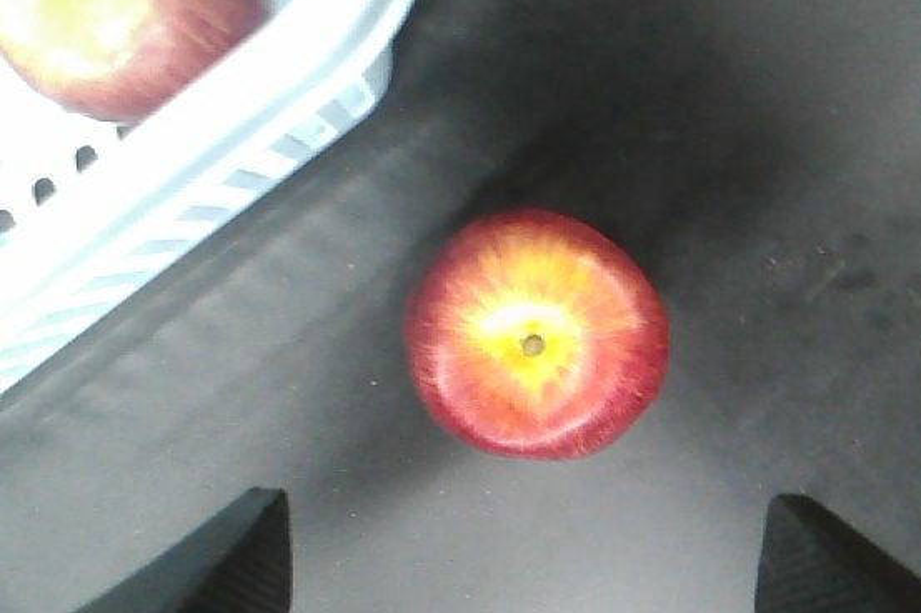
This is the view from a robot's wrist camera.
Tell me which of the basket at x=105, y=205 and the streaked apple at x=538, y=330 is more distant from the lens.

the streaked apple

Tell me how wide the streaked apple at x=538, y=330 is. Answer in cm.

7.5 centimeters

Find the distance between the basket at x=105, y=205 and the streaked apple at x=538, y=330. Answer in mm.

117 millimeters

